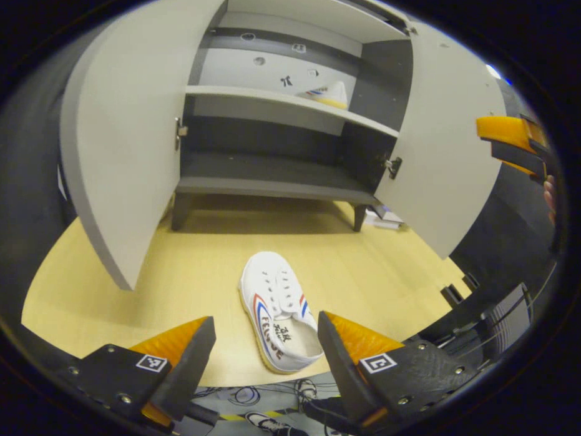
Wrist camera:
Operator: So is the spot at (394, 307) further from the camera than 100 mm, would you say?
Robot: Yes.
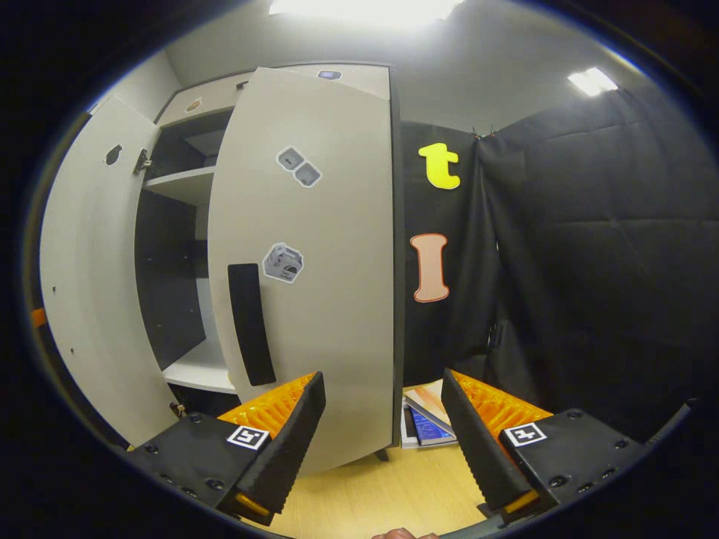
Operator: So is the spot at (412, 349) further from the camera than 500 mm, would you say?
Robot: Yes.
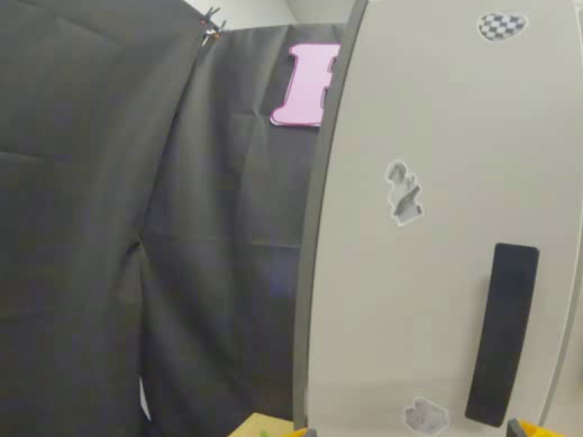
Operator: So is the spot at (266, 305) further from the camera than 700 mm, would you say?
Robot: Yes.
